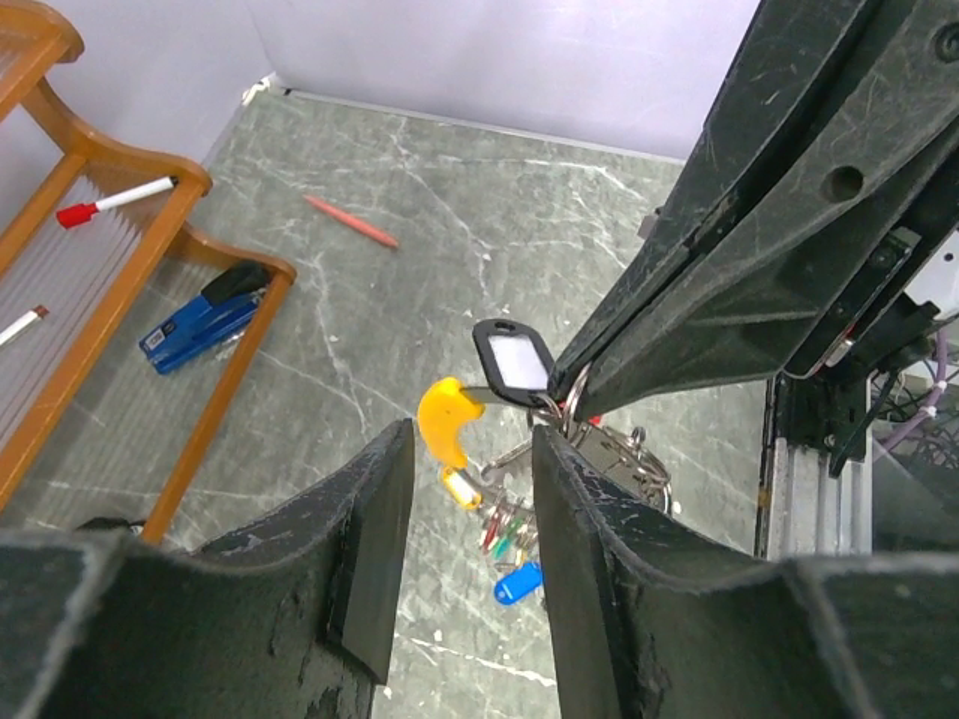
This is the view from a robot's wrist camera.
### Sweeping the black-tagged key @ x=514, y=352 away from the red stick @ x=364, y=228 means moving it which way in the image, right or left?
Right.

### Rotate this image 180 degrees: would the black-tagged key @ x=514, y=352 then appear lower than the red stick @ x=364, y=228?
No.

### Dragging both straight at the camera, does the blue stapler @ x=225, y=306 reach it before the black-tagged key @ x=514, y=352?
No.

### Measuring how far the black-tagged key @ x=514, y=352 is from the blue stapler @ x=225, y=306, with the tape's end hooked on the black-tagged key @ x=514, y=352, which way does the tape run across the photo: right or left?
Left.

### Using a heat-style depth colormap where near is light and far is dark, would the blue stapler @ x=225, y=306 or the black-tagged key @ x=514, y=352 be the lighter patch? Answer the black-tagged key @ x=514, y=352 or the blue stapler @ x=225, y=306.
The black-tagged key.

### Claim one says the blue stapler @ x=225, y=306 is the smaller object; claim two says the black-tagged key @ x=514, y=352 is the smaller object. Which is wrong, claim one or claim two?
Claim one.

